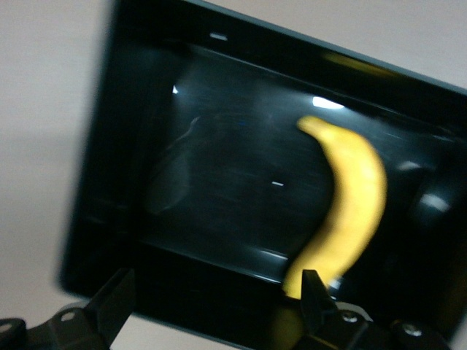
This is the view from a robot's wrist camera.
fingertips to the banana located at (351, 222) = 6.2 inches
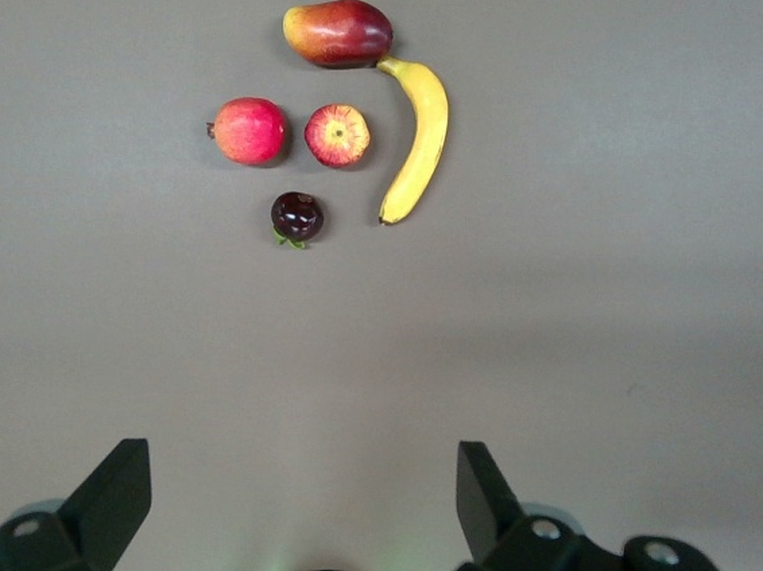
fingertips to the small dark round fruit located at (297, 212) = 17.7 inches
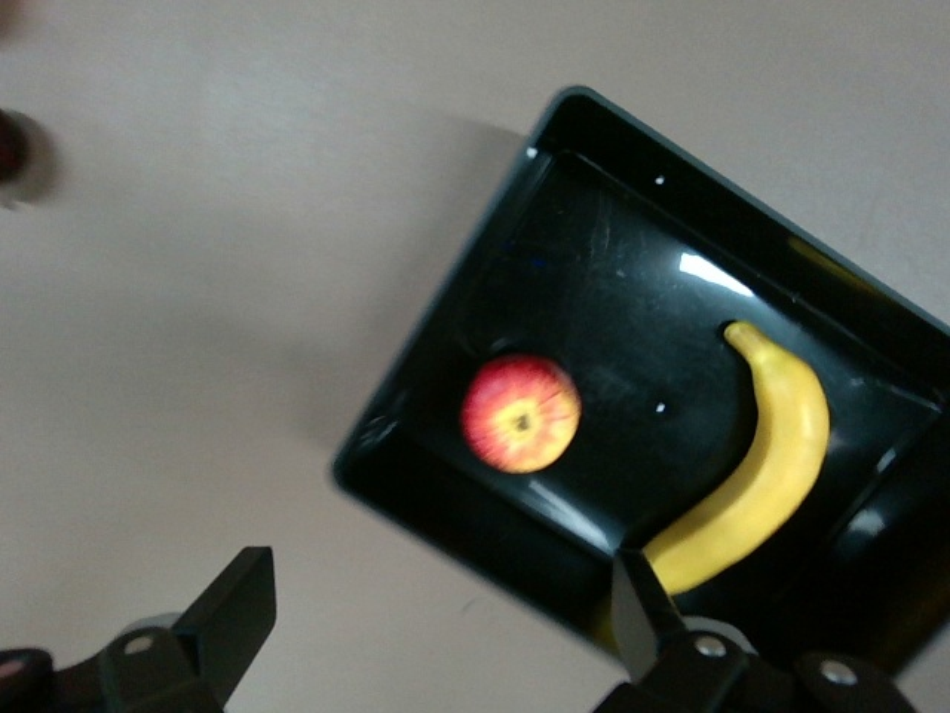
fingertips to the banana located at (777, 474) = 10.5 inches
